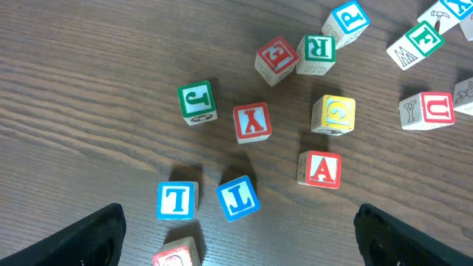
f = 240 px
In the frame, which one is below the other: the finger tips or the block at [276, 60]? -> the finger tips
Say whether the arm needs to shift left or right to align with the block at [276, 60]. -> right
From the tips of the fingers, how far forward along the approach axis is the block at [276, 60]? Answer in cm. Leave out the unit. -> 16
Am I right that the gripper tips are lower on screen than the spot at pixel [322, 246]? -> no
